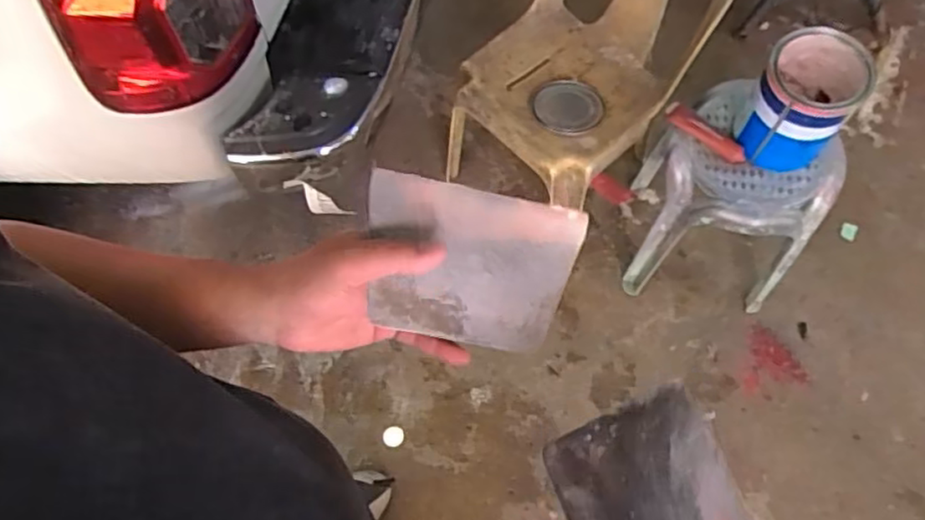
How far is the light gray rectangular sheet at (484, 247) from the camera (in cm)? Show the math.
Edges: (368, 195), (584, 241)
Physical size ≈ 14.3 cm
Size in the image = sqrt((584 - 368)^2 + (241 - 195)^2) = 221 px
Focal length ≈ 660 px
Depth = focal length * physical size / size in the image = 660 * 14.3 / 221 = 42.7 cm
